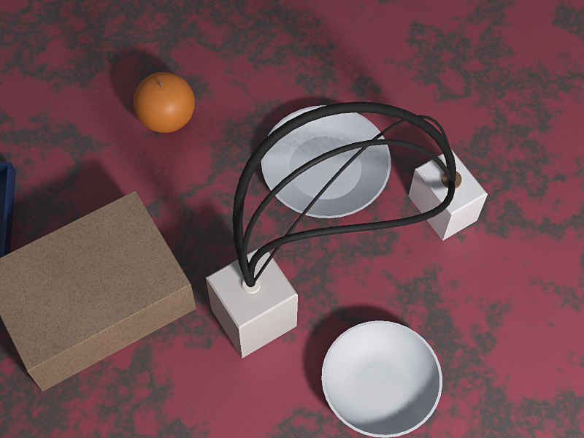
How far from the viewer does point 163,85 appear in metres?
1.228

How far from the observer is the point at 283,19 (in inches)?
53.76

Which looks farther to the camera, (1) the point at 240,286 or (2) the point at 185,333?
(2) the point at 185,333

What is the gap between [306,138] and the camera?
1.273 meters

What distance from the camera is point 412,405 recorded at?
111.3 centimetres

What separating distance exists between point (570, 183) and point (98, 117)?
62.2 centimetres

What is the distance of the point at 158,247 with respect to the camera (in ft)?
3.682

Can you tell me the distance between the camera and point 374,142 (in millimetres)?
951

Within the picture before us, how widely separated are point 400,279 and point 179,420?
1.030ft

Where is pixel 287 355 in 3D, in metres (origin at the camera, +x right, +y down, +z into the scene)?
(-0.005, 0.161, 1.146)

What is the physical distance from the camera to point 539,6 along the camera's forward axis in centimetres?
137.9

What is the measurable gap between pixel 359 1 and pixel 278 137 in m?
0.528

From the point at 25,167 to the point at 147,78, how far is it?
0.196m

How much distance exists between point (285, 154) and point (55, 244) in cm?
31.8

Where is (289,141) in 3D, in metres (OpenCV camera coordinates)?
(-0.003, -0.100, 1.265)

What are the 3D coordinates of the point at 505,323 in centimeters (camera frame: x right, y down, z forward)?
(25.6, 12.6, 116.6)

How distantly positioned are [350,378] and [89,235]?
0.345 m

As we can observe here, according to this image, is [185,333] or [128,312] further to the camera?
[185,333]

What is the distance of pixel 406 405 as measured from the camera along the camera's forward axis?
1116 millimetres

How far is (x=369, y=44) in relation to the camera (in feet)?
4.420
